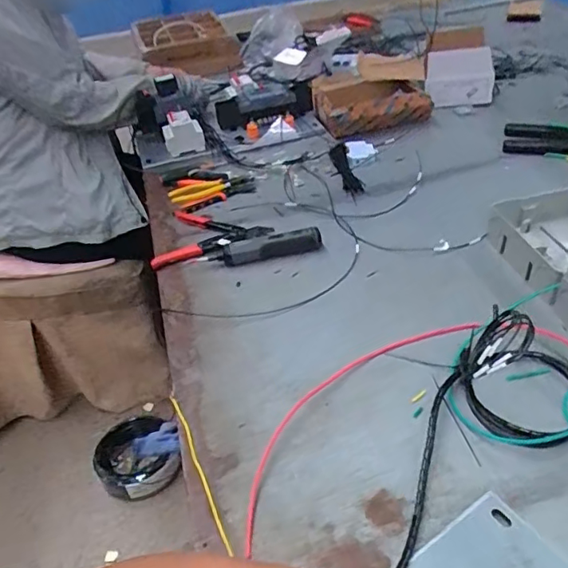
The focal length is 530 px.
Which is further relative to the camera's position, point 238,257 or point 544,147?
point 544,147

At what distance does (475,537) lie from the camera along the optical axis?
0.472 meters

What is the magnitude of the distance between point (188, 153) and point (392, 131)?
1.418ft

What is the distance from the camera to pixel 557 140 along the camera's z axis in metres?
1.019

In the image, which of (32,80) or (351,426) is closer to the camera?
(351,426)

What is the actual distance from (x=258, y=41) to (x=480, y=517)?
1474 millimetres

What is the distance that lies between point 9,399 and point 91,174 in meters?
0.649

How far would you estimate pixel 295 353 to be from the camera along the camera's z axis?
0.674 m

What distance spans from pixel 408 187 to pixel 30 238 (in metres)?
0.753

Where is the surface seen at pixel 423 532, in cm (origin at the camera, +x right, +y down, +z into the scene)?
(12.8, 22.9, 49.0)

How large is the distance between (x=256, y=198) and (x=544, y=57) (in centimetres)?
96.3

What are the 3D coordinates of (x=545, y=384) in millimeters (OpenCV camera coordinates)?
(303, 117, 618)

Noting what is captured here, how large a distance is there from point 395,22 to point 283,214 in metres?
1.136

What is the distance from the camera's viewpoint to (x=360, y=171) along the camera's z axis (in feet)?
3.317

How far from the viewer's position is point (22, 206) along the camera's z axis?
3.440 ft

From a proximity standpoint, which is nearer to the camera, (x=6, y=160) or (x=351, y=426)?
(x=351, y=426)

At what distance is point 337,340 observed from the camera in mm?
689

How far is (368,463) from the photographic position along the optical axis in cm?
55.1

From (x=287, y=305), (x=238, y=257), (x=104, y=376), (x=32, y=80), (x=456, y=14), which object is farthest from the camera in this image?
(x=456, y=14)

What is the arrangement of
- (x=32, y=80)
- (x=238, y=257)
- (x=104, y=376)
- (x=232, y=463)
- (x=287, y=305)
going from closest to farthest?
(x=232, y=463)
(x=287, y=305)
(x=238, y=257)
(x=32, y=80)
(x=104, y=376)

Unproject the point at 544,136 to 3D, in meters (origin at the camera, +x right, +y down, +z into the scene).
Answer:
(0.508, -0.289, 1.040)

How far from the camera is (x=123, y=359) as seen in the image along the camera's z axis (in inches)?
50.07

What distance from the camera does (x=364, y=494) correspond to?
52.7cm
